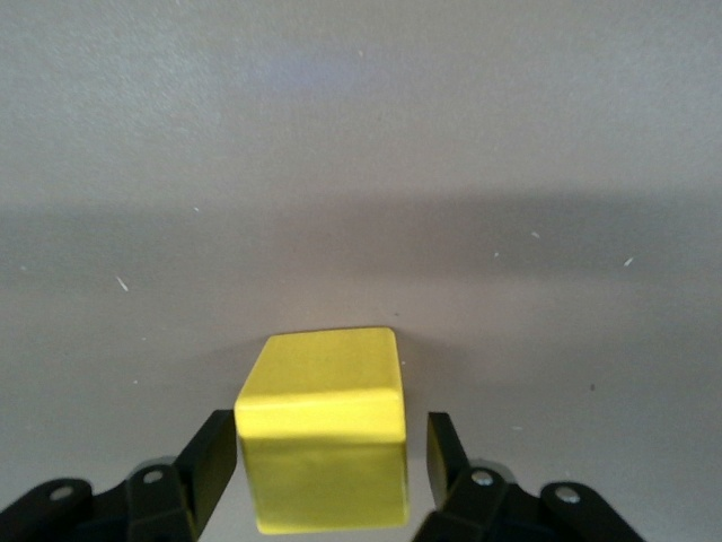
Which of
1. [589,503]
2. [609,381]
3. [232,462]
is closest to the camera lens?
[589,503]

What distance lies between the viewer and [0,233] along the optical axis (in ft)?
0.544

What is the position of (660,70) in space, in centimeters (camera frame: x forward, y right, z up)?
(14.2, 9.7, 6.6)

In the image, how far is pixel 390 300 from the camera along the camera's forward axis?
16.8 cm

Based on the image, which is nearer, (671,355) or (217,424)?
(217,424)

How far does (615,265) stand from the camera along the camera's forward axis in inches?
6.31

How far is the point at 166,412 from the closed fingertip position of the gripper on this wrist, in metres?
0.077

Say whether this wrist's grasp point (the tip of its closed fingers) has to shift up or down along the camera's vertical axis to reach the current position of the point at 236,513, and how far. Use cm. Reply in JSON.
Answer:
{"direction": "down", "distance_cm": 5.1}

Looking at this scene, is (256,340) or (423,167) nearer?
(423,167)

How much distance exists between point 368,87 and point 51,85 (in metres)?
0.110

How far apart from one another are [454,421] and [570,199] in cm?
9.9

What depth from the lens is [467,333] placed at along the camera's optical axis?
17.0 centimetres

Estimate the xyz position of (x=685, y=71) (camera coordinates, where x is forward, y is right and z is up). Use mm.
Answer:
(142, 105, 66)

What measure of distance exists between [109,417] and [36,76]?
0.136m

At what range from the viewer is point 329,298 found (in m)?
0.168

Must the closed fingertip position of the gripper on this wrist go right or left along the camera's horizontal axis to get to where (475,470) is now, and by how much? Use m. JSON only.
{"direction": "right", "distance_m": 0.040}

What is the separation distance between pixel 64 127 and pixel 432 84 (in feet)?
0.428

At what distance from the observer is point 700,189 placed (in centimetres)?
15.2

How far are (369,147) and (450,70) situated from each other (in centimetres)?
3.7

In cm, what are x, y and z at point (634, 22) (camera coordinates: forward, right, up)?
(13.8, 8.7, 8.0)

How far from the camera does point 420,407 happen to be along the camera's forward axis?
180mm

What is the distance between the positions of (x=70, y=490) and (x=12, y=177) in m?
0.119

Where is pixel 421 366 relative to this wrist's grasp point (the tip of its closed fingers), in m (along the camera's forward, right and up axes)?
(0.011, 0.034, 0.022)

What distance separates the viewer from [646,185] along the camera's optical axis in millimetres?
152

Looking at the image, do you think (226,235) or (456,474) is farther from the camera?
(226,235)

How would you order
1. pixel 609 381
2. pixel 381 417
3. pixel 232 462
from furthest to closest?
pixel 609 381
pixel 232 462
pixel 381 417

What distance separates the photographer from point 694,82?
0.143 metres
